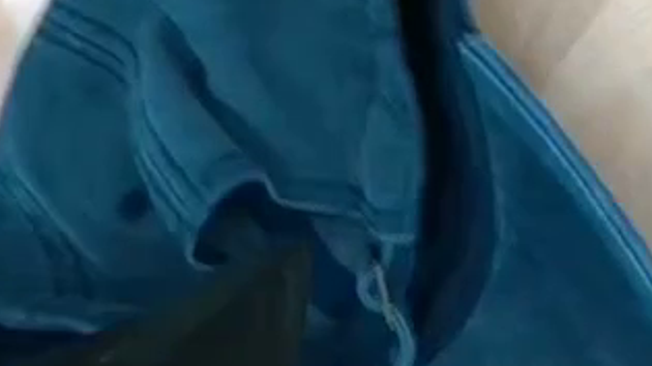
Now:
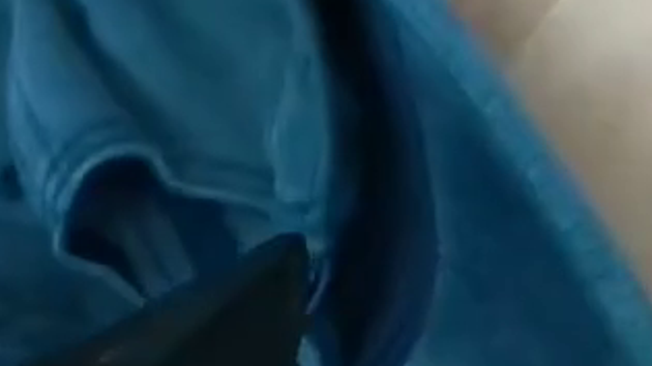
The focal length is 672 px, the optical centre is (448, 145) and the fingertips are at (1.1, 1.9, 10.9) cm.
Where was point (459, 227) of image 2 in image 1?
[516, 220]
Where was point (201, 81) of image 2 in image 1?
[298, 120]
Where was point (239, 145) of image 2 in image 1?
[329, 168]
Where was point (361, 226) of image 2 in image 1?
[430, 224]
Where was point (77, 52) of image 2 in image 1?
[197, 102]
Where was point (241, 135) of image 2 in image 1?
[330, 160]
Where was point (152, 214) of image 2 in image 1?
[249, 224]
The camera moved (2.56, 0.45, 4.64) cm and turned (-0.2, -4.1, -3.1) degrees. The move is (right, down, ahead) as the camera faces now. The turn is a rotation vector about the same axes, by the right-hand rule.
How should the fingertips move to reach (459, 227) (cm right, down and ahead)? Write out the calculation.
Same point in image 1: (516, 220)
Lens distortion: small
Corrected for the turn = (516, 220) rotated by (0.2, 4.1, 3.1) degrees = (561, 223)
Shift in x = 561 − 459 = 102 px
Pixels from centre = 561 − 448 = 113 px
Depth = (focal length × move right − pixels from centre × move ahead) / shift = (672 × 2.56 − 113 × 4.64) / 102 = (1720.32 − 524.32) / 102 = 1196 / 102 = 11.7 cm
Right of the camera = (x − centre x) × depth / focal length = (459 − 448) × 11.7 / 672 = 0.2 cm
Down from the camera = (y − centre y) × depth / focal length = (227 − 145) × 11.7 / 672 = 1.4 cm
From the fingertips = (right, down, depth) − fingertips = (0.2, 1.4, 11.7) − (1.1, 1.9, 10.9) = (-0.9, -0.5, 0.8) cm
Would closing now pinch that exact spot? maybe
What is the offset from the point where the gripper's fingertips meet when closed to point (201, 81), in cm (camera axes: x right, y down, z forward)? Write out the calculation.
Same point in image 1: (298, 120)
Lens distortion: small
Corrected for the turn = (298, 120) rotated by (0.2, 4.1, 3.1) degrees = (349, 111)
Shift in x = 349 − 201 = 148 px
Pixels from centre = 349 − 448 = -99 px
Depth = (focal length × move right − pixels from centre × move ahead) / shift = (672 × 2.56 − (-99) × 4.64) / 148 = (1720.32 − (-459.36)) / 148 = 2179.68 / 148 = 14.7 cm
Right of the camera = (x − centre x) × depth / focal length = (201 − 448) × 14.7 / 672 = -5.4 cm
Down from the camera = (y − centre y) × depth / focal length = (81 − 145) × 14.7 / 672 = -1.4 cm
From the fingertips = (right, down, depth) − fingertips = (-5.4, -1.4, 14.7) − (1.1, 1.9, 10.9) = (-6.5, -3.3, 3.8) cm
Would closing now pinch that exact spot? no
